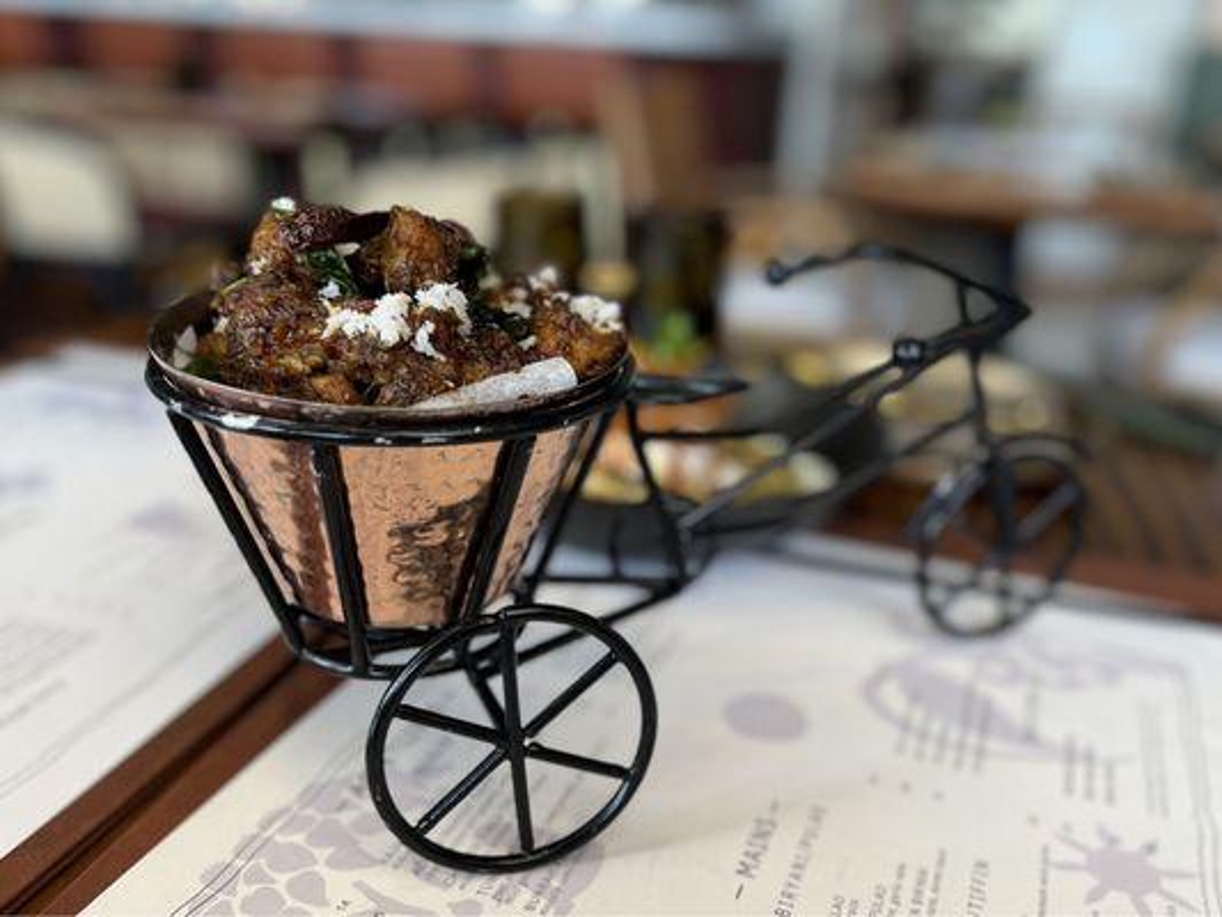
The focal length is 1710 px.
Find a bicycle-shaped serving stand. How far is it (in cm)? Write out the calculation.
Location: (471, 521)
Edges: (264, 590), (1076, 487)
Apparent span = sqrt((1076 - 264)^2 + (590 - 487)^2) = 819 px
Physical span: about 21.9 cm
Distance = focal length * physical span / apparent span = 1710 * 21.9 / 819 = 45.7 cm
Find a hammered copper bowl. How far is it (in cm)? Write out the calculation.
Location: (379, 480)
Edges: (154, 388), (544, 507)
Apparent span = sqrt((544 - 154)^2 + (507 - 388)^2) = 408 px
Physical span: about 10.5 cm
Distance = focal length * physical span / apparent span = 1710 * 10.5 / 408 = 44.0 cm
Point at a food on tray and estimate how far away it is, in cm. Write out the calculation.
Location: (397, 317)
Edges: (214, 299), (622, 340)
Apparent span = sqrt((622 - 214)^2 + (340 - 299)^2) = 410 px
Physical span: about 10.8 cm
Distance = focal length * physical span / apparent span = 1710 * 10.8 / 410 = 45.0 cm
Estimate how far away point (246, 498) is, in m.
0.453
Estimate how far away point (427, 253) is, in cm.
45.6
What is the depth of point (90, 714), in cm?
51.8
